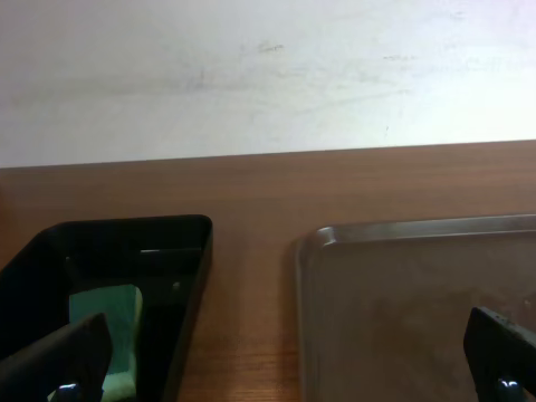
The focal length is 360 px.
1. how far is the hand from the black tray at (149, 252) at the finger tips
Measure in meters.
The gap is 0.329 m.
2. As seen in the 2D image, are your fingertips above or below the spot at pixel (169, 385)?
In the 2D image, the fingertips are above the spot at pixel (169, 385).
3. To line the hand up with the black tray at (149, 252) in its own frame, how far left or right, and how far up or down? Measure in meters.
It's 0.151 m left and 0.148 m down.
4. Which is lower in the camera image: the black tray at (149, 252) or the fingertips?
The fingertips are lower in the camera image.
